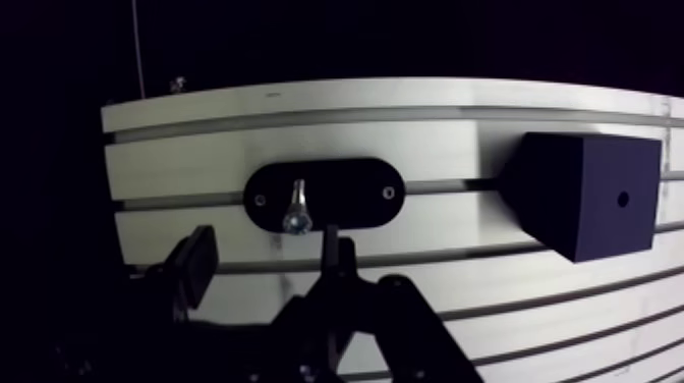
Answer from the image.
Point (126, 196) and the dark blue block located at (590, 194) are 306 millimeters apart.
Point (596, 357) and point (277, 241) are 324 millimeters apart.
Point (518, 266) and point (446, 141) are 114 millimeters apart.
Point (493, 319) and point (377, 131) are 173 millimeters apart.
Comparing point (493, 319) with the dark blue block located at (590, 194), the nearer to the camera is the dark blue block located at (590, 194).
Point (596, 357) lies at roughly 300 millimeters from the camera.
